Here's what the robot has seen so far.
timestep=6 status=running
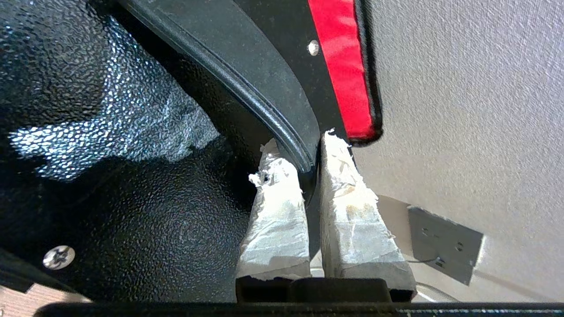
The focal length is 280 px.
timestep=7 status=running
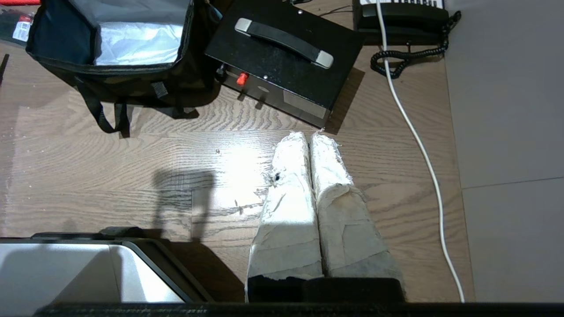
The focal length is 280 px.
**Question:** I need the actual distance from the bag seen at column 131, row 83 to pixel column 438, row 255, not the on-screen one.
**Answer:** 75 cm

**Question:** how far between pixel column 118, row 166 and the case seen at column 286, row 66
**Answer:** 46 cm

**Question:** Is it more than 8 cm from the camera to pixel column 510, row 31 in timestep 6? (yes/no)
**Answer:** yes

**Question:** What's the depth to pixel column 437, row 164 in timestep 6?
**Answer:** 31 cm

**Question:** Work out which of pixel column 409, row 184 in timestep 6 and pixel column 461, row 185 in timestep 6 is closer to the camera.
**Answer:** pixel column 461, row 185 in timestep 6

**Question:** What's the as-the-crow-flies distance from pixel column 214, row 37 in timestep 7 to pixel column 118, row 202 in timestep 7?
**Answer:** 43 cm

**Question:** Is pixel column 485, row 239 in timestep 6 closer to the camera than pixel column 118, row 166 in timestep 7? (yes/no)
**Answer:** yes

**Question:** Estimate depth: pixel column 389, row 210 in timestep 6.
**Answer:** 44 cm

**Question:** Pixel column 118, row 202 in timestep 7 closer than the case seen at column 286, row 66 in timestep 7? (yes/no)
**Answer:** no

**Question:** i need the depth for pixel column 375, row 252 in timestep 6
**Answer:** 8 cm

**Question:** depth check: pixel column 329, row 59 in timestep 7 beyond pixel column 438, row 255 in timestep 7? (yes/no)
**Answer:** no

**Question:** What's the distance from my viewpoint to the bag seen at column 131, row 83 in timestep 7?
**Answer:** 57 cm

